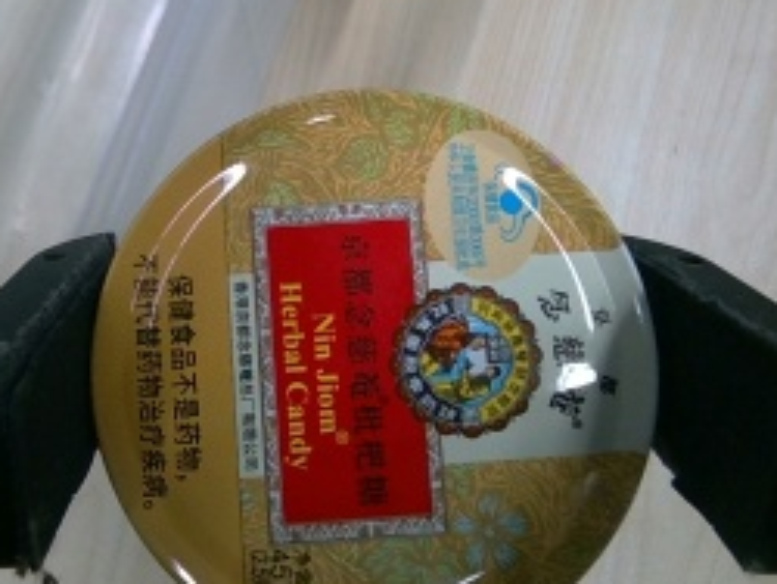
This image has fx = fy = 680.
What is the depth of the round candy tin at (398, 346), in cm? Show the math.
True span ≈ 6.6 cm
Opposite edges: (97, 346), (651, 346)
Apparent span = 651 − 97 = 554 px
Distance from the camera = focal length × true span ÷ apparent span = 680 × 6.6 ÷ 554 = 8.1 cm
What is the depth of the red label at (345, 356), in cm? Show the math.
True span ≈ 3.4 cm
Opposite edges: (336, 224), (358, 518)
Apparent span = √((358 − 336)² + (518 − 224)²) = 295 px
Distance from the camera = focal length × true span ÷ apparent span = 680 × 3.4 ÷ 295 = 7.8 cm
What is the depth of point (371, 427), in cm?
7.8
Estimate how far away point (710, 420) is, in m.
0.077
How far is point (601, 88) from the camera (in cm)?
22.4
